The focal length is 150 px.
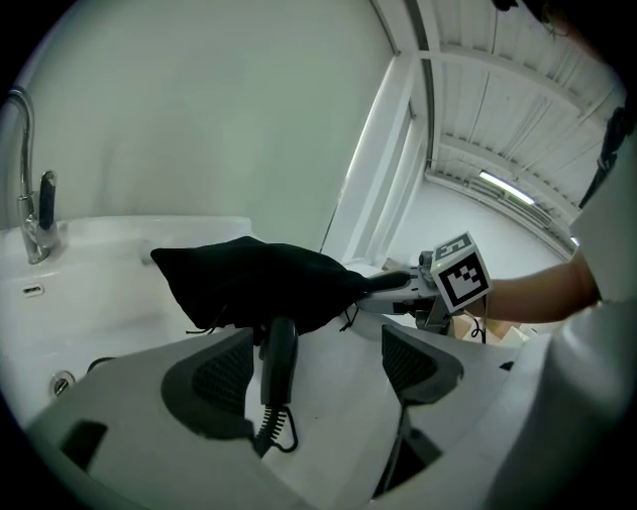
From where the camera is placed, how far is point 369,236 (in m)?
2.03

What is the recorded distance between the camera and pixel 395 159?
1587 millimetres

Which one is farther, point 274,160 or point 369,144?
point 369,144

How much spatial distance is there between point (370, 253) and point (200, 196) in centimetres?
204.2

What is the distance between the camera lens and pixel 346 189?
1.10 metres

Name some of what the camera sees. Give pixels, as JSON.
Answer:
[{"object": "handle", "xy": [279, 353]}]

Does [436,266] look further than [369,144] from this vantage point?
No

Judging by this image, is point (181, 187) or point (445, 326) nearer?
point (445, 326)

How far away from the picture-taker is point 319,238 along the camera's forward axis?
3.834 ft

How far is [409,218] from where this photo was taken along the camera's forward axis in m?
3.58

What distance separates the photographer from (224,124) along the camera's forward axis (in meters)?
0.34

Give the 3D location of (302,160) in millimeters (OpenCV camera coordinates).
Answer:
(-78, -461, 670)

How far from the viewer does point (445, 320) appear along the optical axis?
174 millimetres

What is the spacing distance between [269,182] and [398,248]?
401.2 centimetres

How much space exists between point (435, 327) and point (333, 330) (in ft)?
0.51

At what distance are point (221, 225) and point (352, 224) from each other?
927 millimetres

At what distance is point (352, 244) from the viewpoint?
122.5cm

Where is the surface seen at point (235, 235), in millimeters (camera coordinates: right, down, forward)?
(-230, -53, 392)
